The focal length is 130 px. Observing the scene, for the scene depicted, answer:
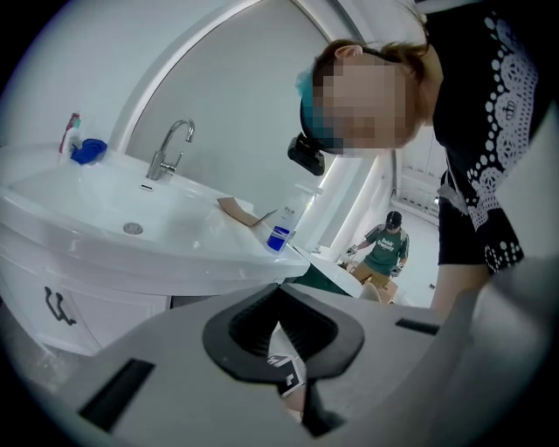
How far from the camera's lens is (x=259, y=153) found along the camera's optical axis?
33.70 inches

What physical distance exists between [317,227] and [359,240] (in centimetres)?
193.0

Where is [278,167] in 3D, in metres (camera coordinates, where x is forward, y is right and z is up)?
(0.994, -0.003, 0.422)

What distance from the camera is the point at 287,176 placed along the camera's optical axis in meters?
1.094

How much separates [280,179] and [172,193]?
808 millimetres

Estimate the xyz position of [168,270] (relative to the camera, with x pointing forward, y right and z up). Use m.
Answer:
(0.188, -0.200, -0.091)

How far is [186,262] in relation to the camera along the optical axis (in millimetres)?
196

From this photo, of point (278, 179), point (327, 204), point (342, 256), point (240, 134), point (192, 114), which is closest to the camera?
point (192, 114)

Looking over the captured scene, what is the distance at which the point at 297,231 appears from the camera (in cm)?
147.8

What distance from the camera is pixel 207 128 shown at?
600 mm

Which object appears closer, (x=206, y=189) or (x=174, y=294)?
(x=174, y=294)

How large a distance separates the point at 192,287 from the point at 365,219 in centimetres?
326.3

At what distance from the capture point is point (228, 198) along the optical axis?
0.623 metres

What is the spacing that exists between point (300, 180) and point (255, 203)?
494mm

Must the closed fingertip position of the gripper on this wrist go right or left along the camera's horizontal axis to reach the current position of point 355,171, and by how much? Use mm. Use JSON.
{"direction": "right", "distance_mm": 907}

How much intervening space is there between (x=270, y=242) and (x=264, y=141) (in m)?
0.747

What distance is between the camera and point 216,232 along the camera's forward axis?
0.362 m

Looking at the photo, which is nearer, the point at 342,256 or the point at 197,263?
the point at 197,263

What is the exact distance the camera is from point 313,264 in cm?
82.9

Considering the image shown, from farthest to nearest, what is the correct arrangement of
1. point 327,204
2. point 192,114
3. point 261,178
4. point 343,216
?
point 343,216 → point 327,204 → point 261,178 → point 192,114

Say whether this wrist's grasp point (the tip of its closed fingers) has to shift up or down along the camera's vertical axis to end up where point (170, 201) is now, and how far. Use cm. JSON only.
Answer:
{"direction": "up", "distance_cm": 12.2}

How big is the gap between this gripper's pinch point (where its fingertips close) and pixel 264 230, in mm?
452

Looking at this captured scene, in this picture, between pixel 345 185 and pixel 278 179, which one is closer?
pixel 278 179

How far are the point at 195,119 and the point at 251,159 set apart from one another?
43.2 cm

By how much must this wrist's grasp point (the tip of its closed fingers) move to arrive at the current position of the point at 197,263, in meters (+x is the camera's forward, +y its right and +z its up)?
(0.102, -0.155, -0.025)

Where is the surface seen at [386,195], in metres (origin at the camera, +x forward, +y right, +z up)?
(2.680, 2.666, 0.605)

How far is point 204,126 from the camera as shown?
23.02 inches
